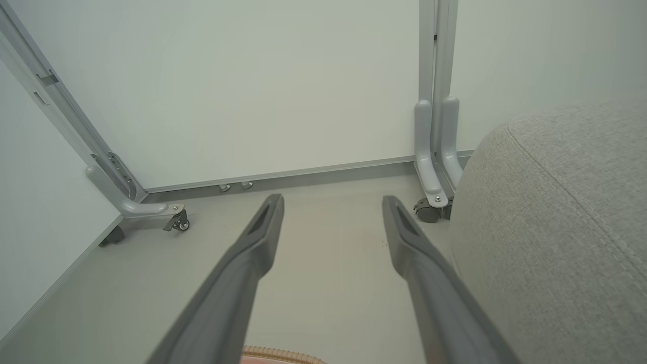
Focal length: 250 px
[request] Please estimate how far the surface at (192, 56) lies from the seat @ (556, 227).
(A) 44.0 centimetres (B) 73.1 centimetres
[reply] B
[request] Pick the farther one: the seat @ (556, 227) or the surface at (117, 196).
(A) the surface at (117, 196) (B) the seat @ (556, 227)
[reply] A
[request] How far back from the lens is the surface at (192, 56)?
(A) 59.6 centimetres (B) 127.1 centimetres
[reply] A
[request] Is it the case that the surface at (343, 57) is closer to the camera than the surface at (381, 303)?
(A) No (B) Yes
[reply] A
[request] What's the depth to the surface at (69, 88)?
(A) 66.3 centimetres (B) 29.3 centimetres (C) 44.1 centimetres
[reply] A
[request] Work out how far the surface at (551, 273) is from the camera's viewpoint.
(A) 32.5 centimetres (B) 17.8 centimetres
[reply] B
